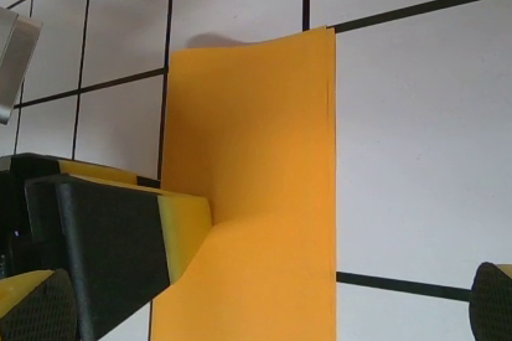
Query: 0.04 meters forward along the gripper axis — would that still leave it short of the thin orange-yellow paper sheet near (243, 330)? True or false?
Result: true
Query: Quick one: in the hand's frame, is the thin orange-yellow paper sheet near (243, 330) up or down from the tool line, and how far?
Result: down 0.110 meters
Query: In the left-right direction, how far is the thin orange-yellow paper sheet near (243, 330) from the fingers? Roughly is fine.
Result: left 1 centimeter
